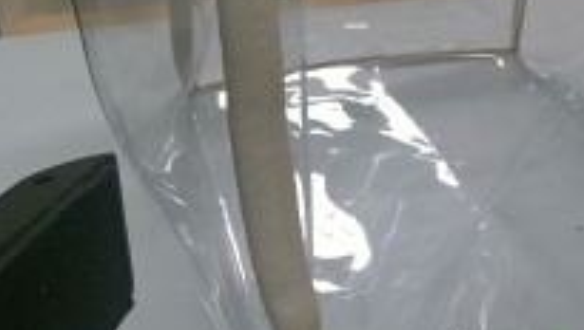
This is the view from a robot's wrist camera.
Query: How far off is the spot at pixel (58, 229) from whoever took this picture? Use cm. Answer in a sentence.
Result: From the lens, the spot at pixel (58, 229) is about 7.6 centimeters away.
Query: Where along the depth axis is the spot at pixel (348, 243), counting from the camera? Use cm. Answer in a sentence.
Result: The depth of the spot at pixel (348, 243) is 23.4 centimeters.
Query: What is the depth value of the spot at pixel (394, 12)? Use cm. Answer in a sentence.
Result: The image puts the spot at pixel (394, 12) at a depth of 45.2 centimeters.
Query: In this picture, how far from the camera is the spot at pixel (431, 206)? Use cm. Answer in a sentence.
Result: Measured from the camera, the spot at pixel (431, 206) is 25.1 centimeters away.
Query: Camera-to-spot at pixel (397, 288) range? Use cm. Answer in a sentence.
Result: The estimated depth of the spot at pixel (397, 288) from the camera is 21.2 centimeters.
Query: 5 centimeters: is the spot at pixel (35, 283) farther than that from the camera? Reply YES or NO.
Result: YES
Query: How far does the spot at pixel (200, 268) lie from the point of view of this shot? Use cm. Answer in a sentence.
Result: Relative to the camera, the spot at pixel (200, 268) sits at a depth of 23.2 centimeters.
